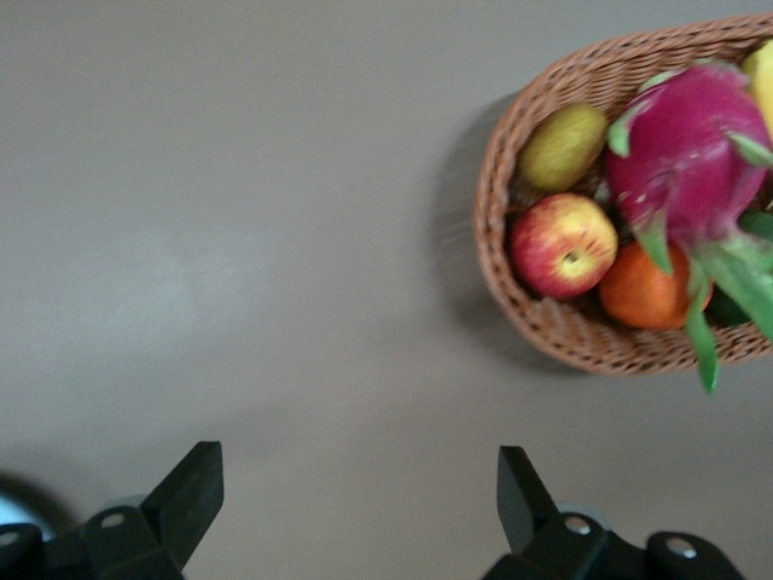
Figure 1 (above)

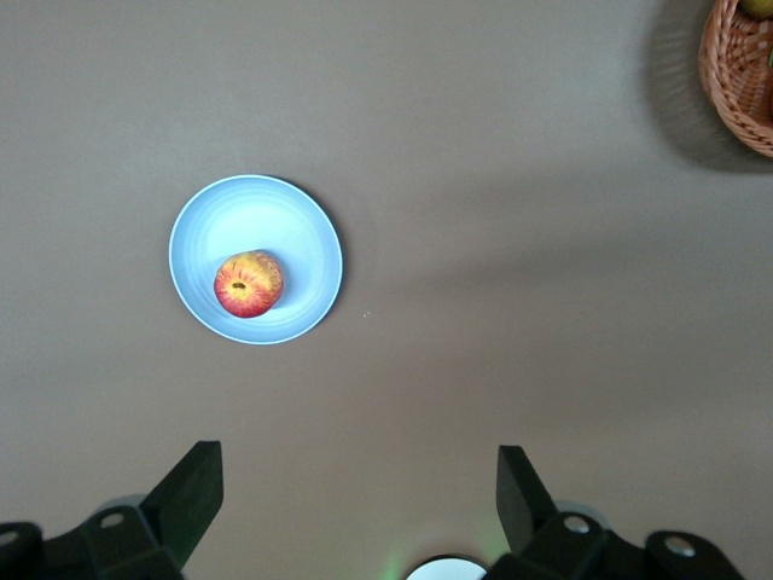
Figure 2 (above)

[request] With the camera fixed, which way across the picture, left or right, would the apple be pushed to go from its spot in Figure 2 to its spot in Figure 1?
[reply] right
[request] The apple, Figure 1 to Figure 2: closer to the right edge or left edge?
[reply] left edge
